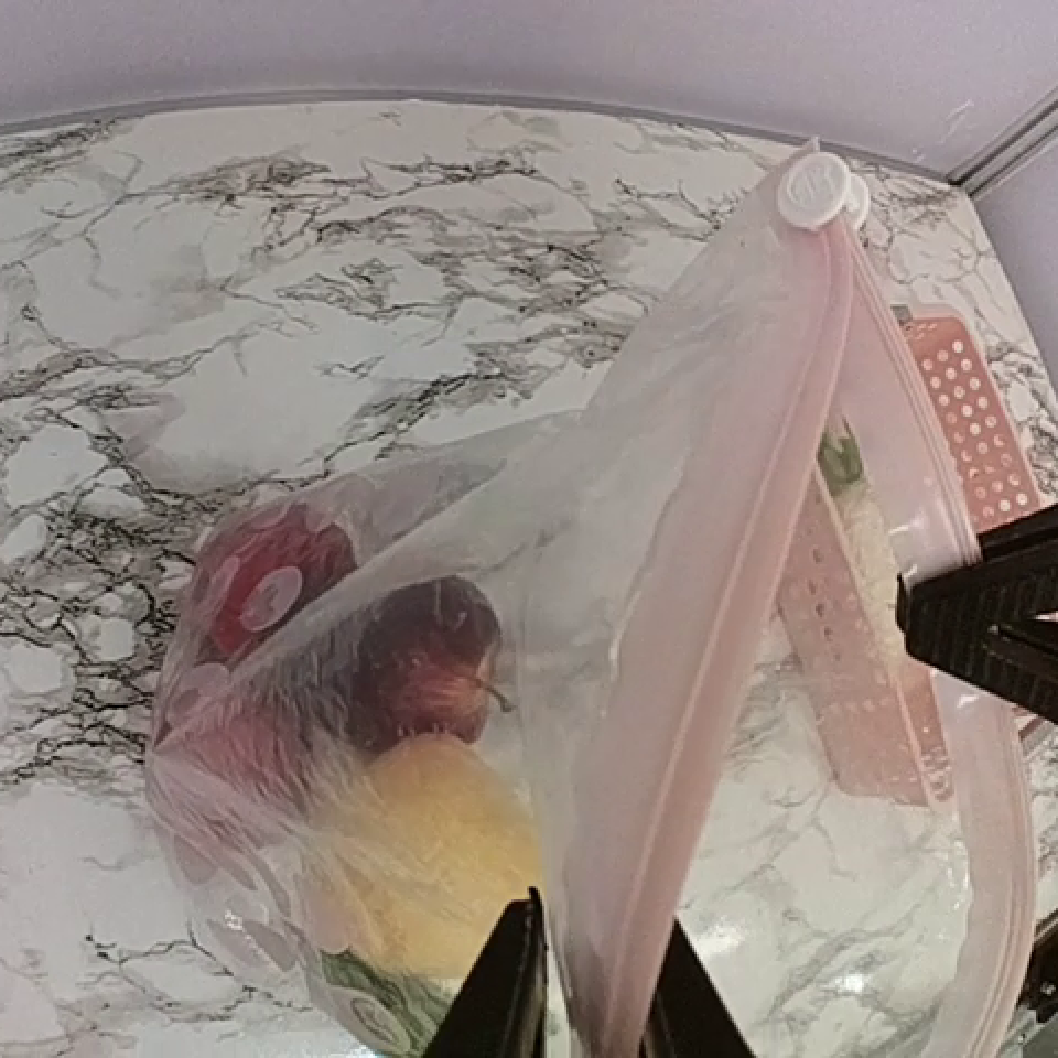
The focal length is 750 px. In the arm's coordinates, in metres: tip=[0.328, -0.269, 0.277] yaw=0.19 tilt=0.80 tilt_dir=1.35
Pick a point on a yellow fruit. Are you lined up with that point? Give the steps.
Yellow fruit: pixel (428, 849)
Where the gripper would land if lowered straight down: (436, 841)
Gap right in the image: about -0.002 m
Gap up in the image: about -0.003 m
Image right, in the arm's axes = (cos(yaw), sin(yaw)) = (cos(0.19), sin(0.19)) = (0.982, 0.189)
Image up, in the arm's axes = (-sin(yaw), cos(yaw)) = (-0.189, 0.982)
Move = gap right * image right + gap up * image up = -0.002 * (0.982, 0.189) + (-0.003) * (-0.189, 0.982) = (-0.001, -0.003) m
Target = tip + move = (0.328, -0.269) + (-0.001, -0.003) = (0.327, -0.272) m
Length of the move = sqrt((-0.001)^2 + (-0.003)^2) = 0.003 m
Lined up (within 0.02 m)? 0.003 < 0.02, so yes
